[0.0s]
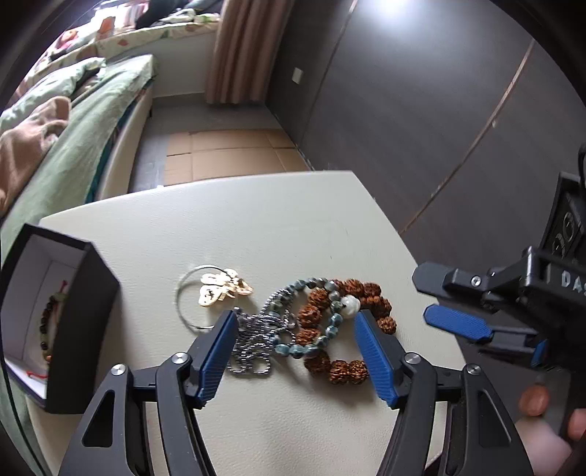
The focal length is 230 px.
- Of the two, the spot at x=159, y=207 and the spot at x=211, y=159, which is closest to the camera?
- The spot at x=159, y=207.
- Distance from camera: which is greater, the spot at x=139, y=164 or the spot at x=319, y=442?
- The spot at x=139, y=164.
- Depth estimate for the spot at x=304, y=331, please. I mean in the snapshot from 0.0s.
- 0.154 m.
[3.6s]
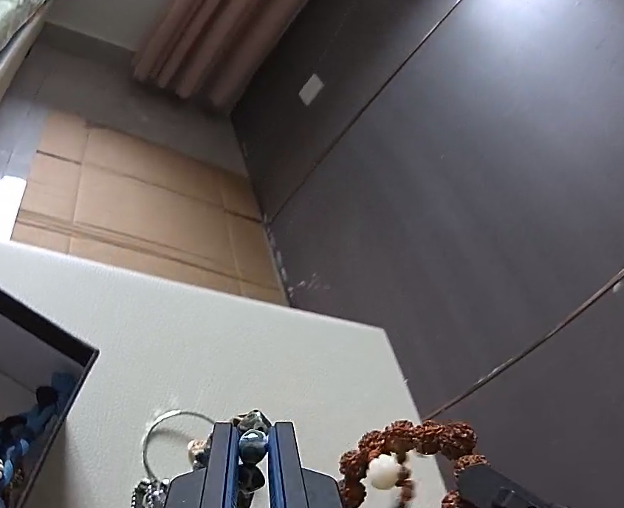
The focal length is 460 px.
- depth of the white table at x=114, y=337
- 0.246 m.
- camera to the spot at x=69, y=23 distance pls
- 1.321 m.
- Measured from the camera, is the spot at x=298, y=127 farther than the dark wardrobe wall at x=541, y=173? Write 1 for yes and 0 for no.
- 1
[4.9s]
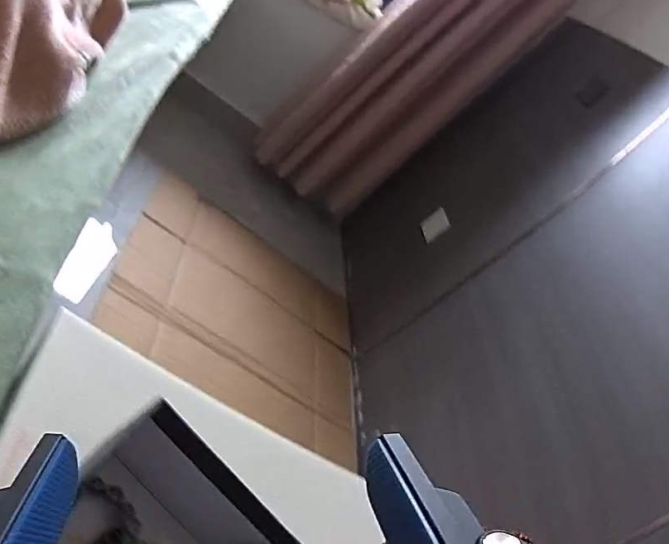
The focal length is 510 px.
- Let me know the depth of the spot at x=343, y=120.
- 1.566 m.
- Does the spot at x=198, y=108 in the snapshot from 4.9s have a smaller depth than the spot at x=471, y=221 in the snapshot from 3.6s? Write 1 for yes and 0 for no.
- 0
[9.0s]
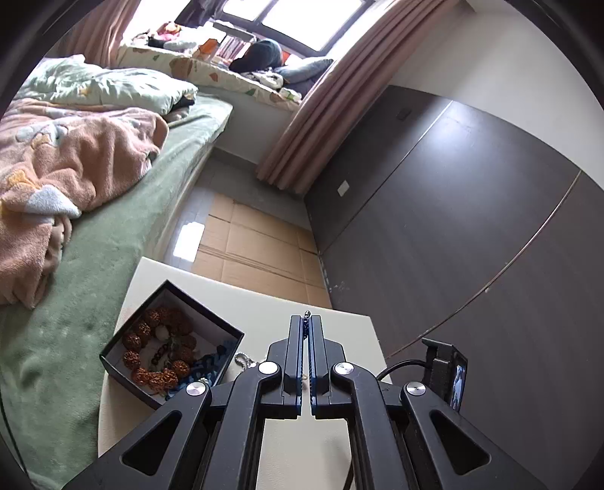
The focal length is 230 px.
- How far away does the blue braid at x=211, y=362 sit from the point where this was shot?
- 0.224 m.
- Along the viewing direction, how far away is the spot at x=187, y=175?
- 0.587 m.
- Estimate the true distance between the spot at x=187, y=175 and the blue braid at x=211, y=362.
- 0.570 m.
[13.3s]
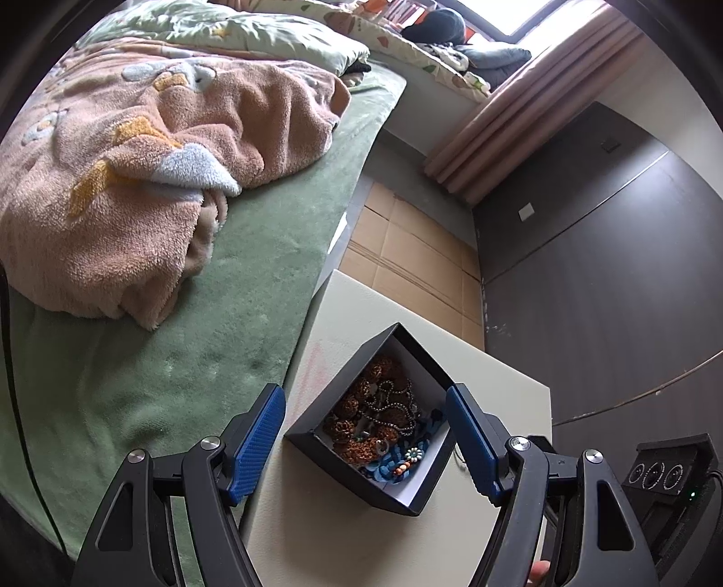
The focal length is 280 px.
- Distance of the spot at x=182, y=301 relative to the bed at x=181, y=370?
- 0.058 m.
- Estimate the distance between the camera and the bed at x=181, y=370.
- 0.171 m.
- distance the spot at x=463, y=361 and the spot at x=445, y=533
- 0.211 m.
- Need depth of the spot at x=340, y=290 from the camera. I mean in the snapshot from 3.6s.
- 1.027 m.
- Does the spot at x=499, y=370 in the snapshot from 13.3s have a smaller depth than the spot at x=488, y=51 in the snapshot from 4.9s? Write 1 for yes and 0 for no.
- 1
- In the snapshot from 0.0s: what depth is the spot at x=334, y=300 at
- 0.162 m.
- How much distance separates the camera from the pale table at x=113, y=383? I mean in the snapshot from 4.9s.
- 0.265 m.
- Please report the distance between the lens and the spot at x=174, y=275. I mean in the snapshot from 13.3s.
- 0.164 m.
